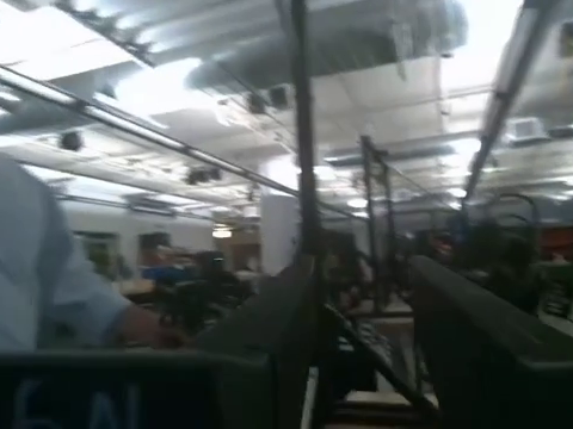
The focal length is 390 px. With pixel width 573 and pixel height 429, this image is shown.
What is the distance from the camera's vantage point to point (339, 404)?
80.6 cm

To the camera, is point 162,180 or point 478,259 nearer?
point 478,259

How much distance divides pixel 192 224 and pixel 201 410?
16.094 feet

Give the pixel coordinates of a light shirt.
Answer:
[8, 262]

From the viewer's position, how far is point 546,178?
4.159m

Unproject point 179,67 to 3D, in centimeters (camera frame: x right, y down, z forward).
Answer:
(-84.1, -117.1, 315.2)

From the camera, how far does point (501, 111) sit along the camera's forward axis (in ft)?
11.615

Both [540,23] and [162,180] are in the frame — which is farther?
[162,180]

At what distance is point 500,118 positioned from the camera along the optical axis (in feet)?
11.958

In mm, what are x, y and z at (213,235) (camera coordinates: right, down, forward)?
(-884, 256, 4829)

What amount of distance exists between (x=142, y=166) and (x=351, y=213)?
249.3 centimetres

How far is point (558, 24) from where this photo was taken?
270.6 centimetres

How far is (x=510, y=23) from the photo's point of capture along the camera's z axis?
2.690 m

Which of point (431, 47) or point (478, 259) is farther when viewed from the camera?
point (431, 47)

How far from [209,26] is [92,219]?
288.6 cm

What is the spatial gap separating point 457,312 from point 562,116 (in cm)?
472.4

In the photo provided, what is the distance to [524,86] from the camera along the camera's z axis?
10.963ft

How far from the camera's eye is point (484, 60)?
305.8 centimetres
